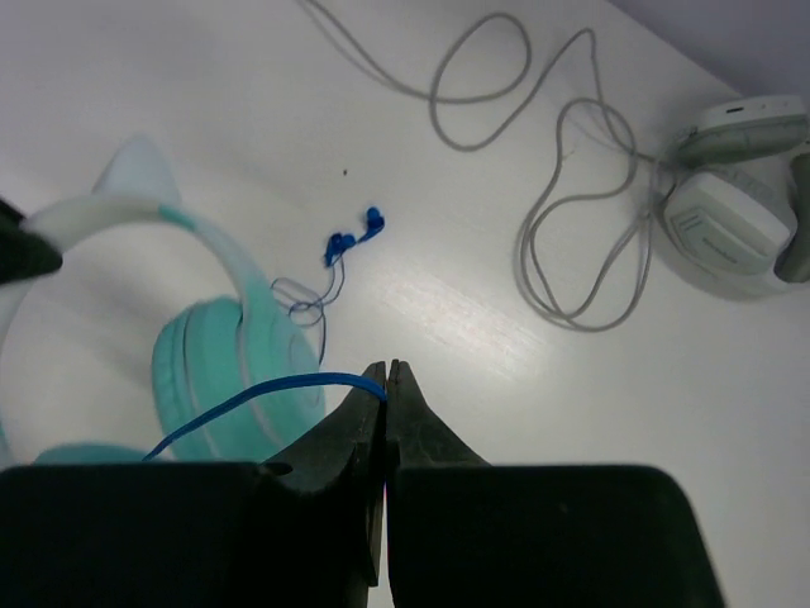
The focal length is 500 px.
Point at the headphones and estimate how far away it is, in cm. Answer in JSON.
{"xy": [741, 228], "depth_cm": 43.4}
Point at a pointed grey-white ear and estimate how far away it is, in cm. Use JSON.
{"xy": [139, 171], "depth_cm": 25.0}
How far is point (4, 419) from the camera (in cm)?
37.3
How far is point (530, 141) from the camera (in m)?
0.49
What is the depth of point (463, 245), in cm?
46.7
